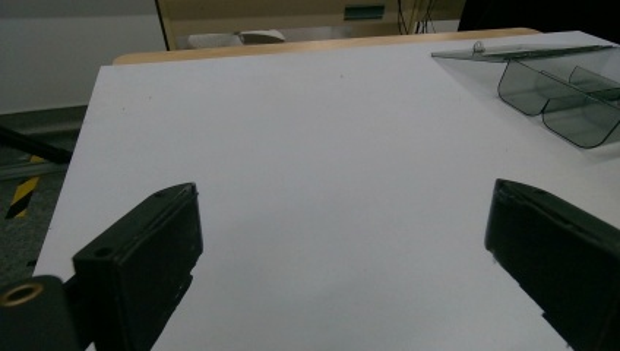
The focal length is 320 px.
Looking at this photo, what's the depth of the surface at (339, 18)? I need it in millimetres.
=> 1500 millimetres
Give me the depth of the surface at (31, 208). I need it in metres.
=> 1.008 metres
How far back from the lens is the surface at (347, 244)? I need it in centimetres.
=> 20.0 centimetres
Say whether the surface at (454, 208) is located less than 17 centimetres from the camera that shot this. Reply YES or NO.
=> NO
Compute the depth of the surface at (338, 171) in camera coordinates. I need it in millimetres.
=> 253 millimetres
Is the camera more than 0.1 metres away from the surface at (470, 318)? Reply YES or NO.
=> YES
